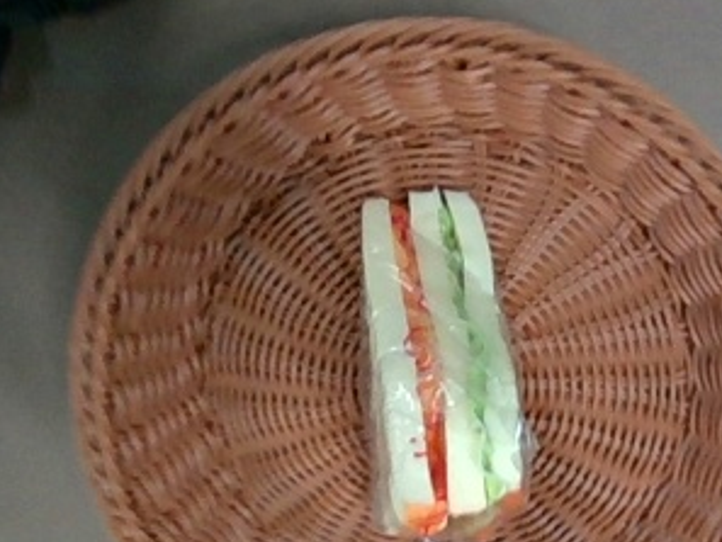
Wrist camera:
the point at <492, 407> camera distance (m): 0.33
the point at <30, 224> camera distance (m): 0.46
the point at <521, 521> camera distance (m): 0.41
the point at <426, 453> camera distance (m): 0.32
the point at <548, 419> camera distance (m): 0.41
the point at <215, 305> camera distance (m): 0.43
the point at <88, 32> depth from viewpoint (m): 0.44
